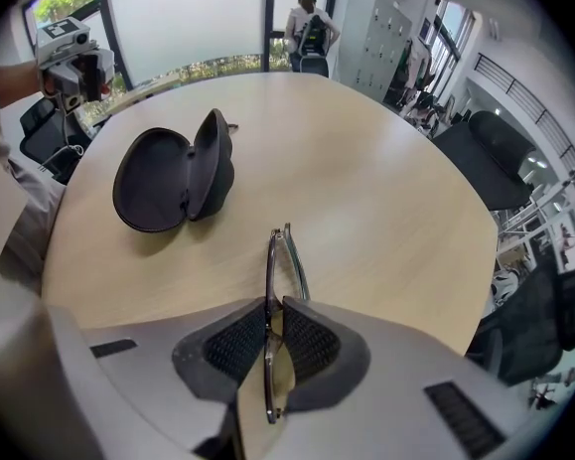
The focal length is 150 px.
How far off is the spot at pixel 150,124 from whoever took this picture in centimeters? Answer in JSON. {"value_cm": 23.3}
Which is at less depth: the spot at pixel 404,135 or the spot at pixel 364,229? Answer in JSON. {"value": "spot at pixel 364,229"}
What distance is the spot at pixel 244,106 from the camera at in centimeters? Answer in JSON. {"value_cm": 27.0}
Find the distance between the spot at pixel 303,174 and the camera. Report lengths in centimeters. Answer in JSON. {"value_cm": 18.4}
